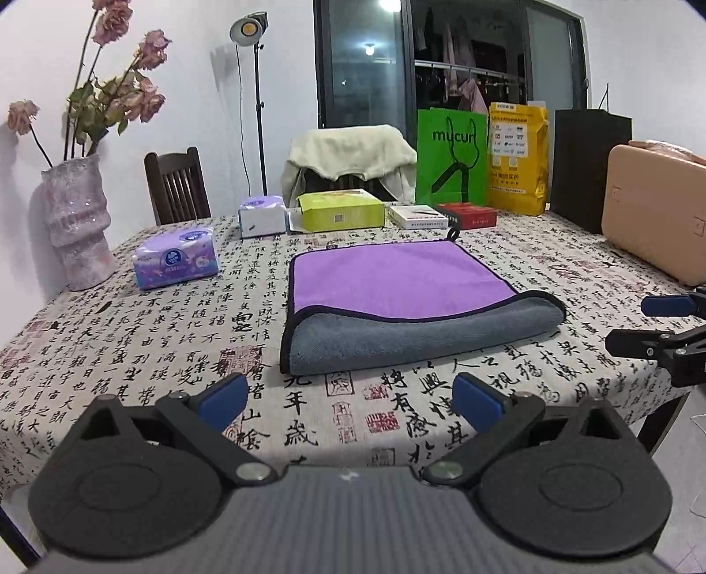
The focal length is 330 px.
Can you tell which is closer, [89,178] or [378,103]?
[89,178]

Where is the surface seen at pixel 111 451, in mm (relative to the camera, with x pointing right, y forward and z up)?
(-54, 53, -35)

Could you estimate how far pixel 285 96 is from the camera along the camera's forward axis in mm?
1772

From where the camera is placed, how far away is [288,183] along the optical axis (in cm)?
148.7

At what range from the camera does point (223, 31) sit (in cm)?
144.9

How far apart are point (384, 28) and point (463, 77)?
51.20 inches

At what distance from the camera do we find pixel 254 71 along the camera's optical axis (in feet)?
5.034

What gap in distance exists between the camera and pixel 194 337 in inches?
13.06

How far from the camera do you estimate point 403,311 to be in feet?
1.181

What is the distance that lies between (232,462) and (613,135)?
0.889 m

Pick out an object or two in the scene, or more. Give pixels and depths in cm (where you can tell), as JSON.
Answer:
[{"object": "purple towel", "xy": [397, 277], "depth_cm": 43.8}, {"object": "green bag", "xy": [449, 154], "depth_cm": 74.2}, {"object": "black bag", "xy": [587, 168], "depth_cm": 64.2}, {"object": "beige case", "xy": [657, 220]}, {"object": "yellow bag", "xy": [519, 159], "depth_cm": 74.1}]

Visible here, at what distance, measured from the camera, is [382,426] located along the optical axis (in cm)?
22.1

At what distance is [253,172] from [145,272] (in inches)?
61.20

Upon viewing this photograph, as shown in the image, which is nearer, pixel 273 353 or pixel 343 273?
pixel 273 353

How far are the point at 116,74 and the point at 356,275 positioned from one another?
0.863 meters

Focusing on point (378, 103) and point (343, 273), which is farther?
point (378, 103)

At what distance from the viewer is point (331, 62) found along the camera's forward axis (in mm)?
1807

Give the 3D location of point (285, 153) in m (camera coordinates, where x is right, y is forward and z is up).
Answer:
(-0.403, 1.881, 0.867)
